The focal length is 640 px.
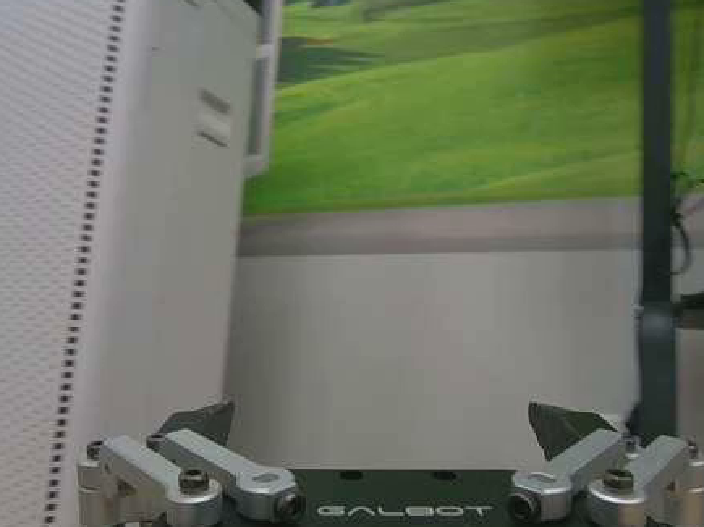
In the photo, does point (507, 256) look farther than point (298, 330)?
No

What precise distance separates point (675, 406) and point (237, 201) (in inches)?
26.91

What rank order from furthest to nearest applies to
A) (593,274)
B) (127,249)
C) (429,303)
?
1. (429,303)
2. (593,274)
3. (127,249)

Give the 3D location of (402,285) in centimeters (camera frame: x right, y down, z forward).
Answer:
(9.1, 4.0, 114.9)

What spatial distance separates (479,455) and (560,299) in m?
0.29

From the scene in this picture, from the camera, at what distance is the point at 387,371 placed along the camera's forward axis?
1134 mm

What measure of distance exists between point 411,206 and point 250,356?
0.44 m

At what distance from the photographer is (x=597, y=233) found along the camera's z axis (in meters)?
1.01

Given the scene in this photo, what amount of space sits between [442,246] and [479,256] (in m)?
0.07

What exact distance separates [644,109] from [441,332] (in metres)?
0.48

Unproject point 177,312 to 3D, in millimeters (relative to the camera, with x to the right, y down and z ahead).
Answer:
(-247, 70, 892)

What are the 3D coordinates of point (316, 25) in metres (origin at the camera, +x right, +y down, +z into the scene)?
(-0.075, -0.501, 1.329)

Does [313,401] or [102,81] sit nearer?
[102,81]

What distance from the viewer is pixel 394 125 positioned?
3.964 feet

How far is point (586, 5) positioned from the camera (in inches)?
42.45

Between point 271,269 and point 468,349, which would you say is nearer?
point 468,349

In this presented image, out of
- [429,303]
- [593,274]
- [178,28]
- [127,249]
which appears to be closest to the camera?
[127,249]

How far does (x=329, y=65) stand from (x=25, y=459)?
91.1 centimetres

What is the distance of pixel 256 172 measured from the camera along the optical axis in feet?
4.37

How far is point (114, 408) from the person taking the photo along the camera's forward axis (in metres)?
0.78

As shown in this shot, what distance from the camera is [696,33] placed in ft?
3.25

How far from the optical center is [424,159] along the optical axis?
1169 mm

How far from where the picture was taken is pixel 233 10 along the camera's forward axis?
100.8 cm
